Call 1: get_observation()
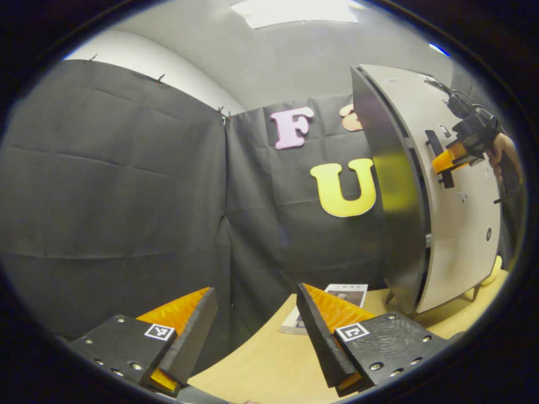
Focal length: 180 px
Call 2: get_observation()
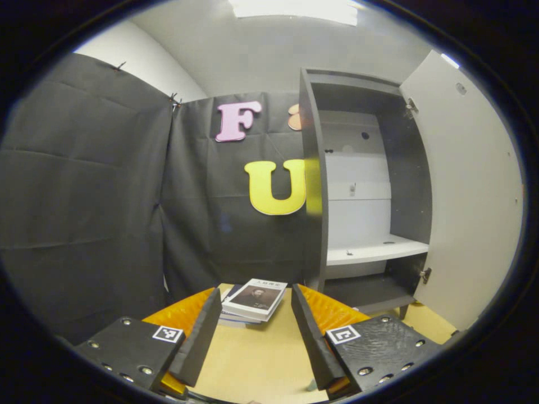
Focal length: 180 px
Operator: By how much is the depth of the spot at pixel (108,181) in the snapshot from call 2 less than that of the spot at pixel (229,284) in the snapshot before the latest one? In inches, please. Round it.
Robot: 12 inches.
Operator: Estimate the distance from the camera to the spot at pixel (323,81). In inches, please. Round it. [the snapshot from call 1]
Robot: 75 inches.
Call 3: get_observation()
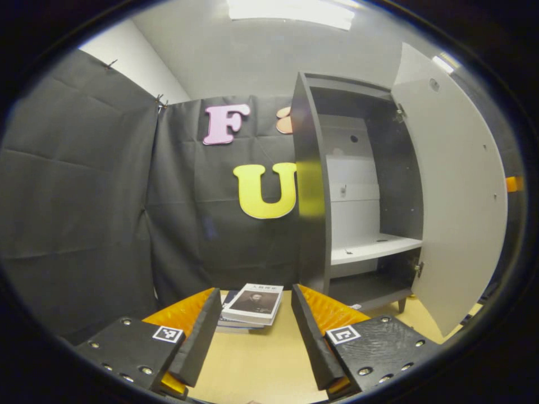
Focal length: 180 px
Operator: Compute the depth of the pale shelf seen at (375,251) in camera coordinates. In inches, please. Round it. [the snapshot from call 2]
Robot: 17 inches.
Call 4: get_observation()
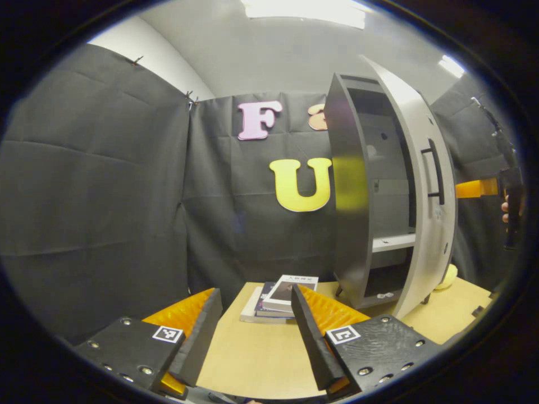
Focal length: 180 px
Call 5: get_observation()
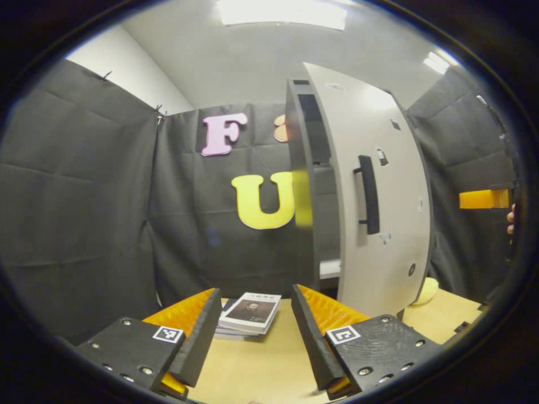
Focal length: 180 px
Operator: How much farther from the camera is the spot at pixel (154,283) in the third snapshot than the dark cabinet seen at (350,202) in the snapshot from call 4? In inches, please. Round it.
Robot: 10 inches.
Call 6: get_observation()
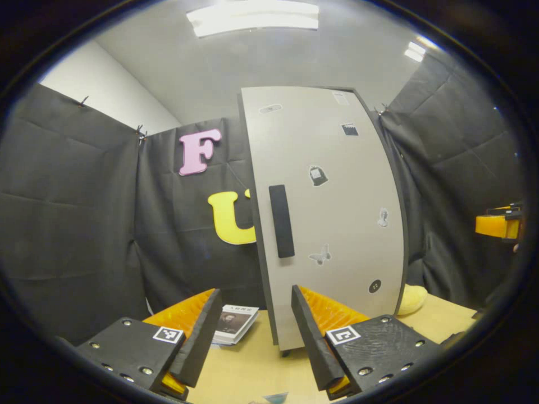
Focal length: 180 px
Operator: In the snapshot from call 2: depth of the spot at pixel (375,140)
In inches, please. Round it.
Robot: 27 inches.
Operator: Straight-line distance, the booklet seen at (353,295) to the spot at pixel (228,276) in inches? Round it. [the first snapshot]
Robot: 27 inches.
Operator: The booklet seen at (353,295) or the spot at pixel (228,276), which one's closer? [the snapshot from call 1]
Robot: The booklet seen at (353,295).
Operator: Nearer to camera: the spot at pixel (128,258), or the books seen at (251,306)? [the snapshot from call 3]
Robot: The books seen at (251,306).
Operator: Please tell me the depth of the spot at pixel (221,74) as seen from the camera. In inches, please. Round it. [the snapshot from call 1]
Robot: 66 inches.
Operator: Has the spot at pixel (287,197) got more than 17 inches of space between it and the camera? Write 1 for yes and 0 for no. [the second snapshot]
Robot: 1
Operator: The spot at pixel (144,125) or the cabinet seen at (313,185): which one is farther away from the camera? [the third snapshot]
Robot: The spot at pixel (144,125).
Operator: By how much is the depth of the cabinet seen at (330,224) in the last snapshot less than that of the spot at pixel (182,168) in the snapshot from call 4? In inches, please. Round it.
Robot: 24 inches.
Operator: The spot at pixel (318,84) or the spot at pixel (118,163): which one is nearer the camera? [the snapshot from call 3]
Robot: The spot at pixel (318,84).
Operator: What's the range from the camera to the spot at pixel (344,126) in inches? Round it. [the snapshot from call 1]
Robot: 38 inches.
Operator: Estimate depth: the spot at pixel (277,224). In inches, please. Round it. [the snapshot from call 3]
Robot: 36 inches.
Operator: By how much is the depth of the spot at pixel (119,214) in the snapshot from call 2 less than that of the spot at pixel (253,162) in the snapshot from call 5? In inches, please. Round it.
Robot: 14 inches.
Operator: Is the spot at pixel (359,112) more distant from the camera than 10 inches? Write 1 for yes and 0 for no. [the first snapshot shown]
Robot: 1
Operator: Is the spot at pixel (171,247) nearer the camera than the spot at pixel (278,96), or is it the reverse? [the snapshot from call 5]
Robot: The spot at pixel (171,247).
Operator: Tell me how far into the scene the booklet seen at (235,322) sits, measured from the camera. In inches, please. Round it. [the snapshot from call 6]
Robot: 21 inches.
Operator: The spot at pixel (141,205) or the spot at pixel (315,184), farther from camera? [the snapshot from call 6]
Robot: The spot at pixel (141,205).
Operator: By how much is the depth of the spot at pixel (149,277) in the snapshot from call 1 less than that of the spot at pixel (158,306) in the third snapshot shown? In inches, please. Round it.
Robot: 9 inches.
